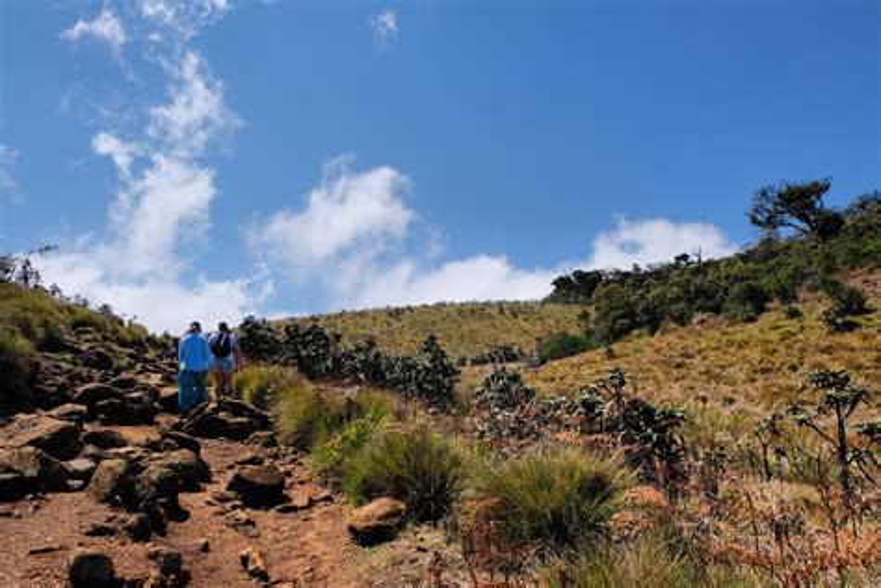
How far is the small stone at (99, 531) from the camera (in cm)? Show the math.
Edges: (83, 530), (116, 529)
Physical size ~ 25.8 cm
Apparent size = sqrt((116 - 83)**2 + (530 - 529)**2) = 33 px
Focal length ~ 670 px
Distance = focal length * physical size / apparent size = 670 * 25.8 / 33 = 523.8 cm
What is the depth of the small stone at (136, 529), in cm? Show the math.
Edges: (122, 527), (152, 527)
Physical size ~ 23.8 cm
Apparent size = 152 - 122 = 30 px
Distance = focal length * physical size / apparent size = 670 * 23.8 / 30 = 531.5 cm
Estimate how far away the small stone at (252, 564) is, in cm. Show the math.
Edges: (249, 547), (259, 580)
Physical size ~ 27.6 cm
Apparent size = sqrt((259 - 249)**2 + (580 - 547)**2) = 34 px
Distance = focal length * physical size / apparent size = 670 * 27.6 / 34 = 543.9 cm
